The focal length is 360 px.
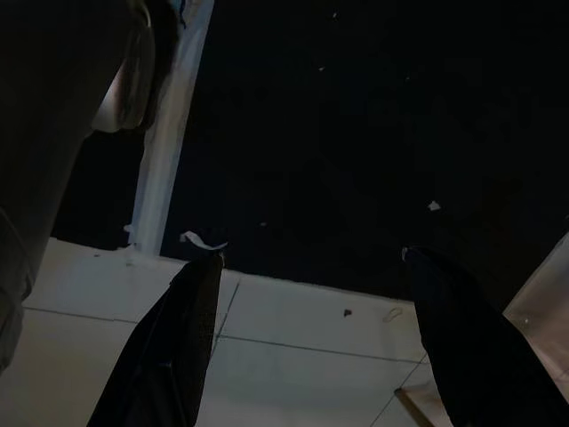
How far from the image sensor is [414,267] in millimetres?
101

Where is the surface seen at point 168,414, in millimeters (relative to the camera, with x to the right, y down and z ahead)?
(-22, 39, 68)

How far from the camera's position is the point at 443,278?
0.288 ft

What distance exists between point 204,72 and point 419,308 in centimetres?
40.9

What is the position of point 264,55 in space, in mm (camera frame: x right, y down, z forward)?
(-24, -183, 432)

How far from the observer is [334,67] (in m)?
0.45

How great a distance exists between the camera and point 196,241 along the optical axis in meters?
0.56

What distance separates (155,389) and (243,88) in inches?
16.76

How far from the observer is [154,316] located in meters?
0.08

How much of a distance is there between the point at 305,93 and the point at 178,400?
1.425 feet

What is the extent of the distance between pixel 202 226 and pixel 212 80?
0.22 metres

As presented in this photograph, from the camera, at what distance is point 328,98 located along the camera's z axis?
46.8 cm

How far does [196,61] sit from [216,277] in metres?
0.39

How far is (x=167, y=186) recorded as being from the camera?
0.52 meters

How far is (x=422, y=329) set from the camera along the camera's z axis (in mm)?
94

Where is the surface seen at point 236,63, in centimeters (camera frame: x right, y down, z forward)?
(-5.7, -17.4, 43.4)

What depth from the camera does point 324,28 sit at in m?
0.42
